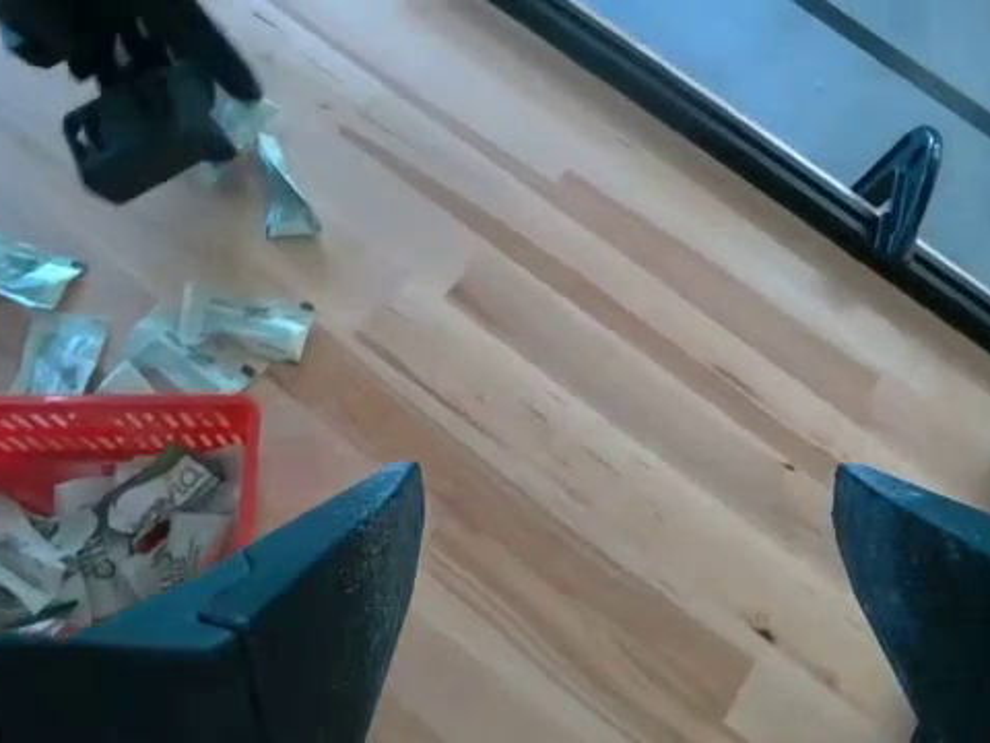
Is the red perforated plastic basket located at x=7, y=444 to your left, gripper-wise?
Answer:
Yes.
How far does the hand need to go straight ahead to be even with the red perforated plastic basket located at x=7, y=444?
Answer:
About 163 mm, forward only.
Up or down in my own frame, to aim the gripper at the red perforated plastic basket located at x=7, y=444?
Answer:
Shift down.
